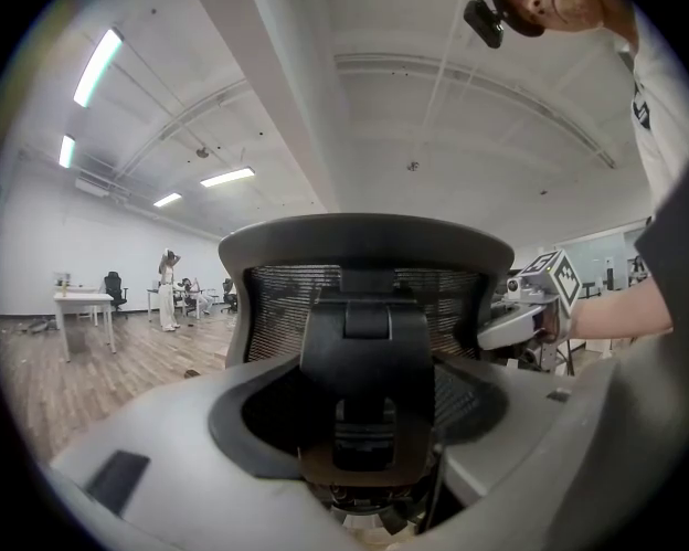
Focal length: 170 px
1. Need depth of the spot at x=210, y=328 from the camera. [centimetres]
approx. 294.5 centimetres
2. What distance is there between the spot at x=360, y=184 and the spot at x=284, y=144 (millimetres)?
approx. 1840 millimetres
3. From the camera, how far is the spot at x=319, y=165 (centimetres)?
approx. 132.5 centimetres
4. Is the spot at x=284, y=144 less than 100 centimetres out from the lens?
nope
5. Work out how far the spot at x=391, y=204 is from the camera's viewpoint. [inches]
approx. 172.8 inches
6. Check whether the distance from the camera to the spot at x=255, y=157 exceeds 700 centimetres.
nope
